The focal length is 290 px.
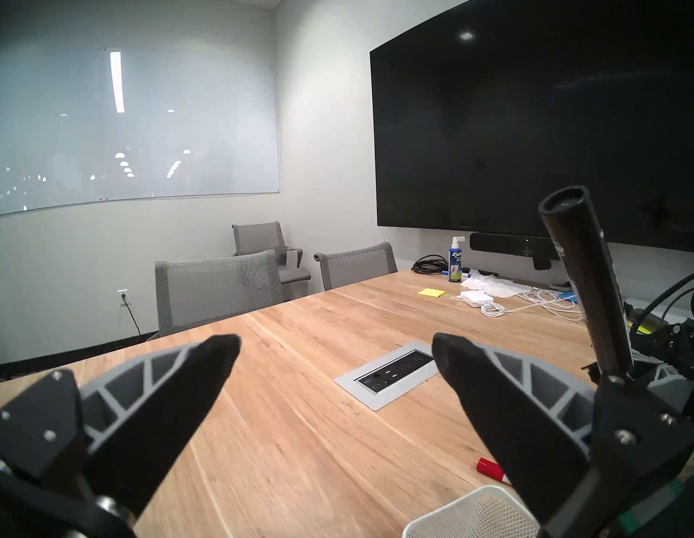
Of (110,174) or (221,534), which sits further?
(110,174)

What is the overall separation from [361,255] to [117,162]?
6.573 feet

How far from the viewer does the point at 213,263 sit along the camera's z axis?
1051 millimetres

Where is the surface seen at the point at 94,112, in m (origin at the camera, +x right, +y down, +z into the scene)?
(-1.856, -1.144, 1.704)

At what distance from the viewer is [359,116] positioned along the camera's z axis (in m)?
1.73

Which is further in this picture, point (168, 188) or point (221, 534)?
point (168, 188)

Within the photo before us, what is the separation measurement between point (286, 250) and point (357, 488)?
7.932ft

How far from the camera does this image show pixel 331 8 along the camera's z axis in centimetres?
173.1

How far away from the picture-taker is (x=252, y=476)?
0.34m

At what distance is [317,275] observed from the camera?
2.47m

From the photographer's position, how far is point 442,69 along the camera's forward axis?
113.1 cm

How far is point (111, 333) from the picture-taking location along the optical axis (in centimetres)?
200.5

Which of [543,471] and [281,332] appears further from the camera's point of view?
[281,332]

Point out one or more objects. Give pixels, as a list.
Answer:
- white mesh pen holder [470, 526]

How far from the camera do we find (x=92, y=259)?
1871 mm

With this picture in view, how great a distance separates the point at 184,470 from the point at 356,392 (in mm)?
301

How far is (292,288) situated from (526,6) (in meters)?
2.46

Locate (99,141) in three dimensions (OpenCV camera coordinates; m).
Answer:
(-1.820, -0.931, 1.769)
